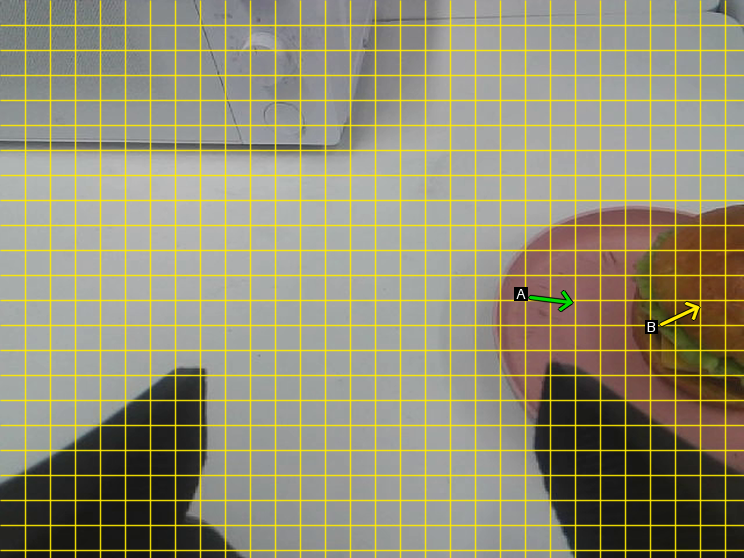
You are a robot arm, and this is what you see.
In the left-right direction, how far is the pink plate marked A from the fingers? The side offset from the fingertips to the pink plate marked A works out to 6 inches right.
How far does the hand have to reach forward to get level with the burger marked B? Projected onto the approach axis, the distance from the fingertips to the burger marked B comes to 7 inches.
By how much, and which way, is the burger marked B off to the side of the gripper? The left/right displacement of the burger marked B relative to the tool tip is 7 inches right.
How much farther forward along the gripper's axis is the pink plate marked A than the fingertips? Projected onto the approach axis, the distance from the fingertips to the pink plate marked A comes to 10 inches.
